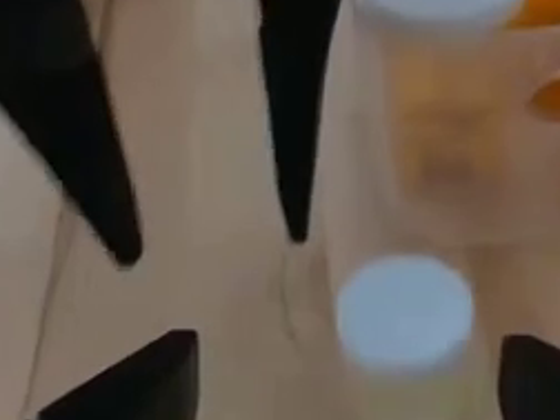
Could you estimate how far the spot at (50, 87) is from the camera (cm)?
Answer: 16.4
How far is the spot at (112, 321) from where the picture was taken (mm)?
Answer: 225
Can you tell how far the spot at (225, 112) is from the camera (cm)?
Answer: 28.8
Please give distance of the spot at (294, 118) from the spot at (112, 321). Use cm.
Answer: 10.0
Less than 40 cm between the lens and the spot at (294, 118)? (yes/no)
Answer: yes
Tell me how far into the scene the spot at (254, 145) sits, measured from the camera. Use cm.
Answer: 27.2
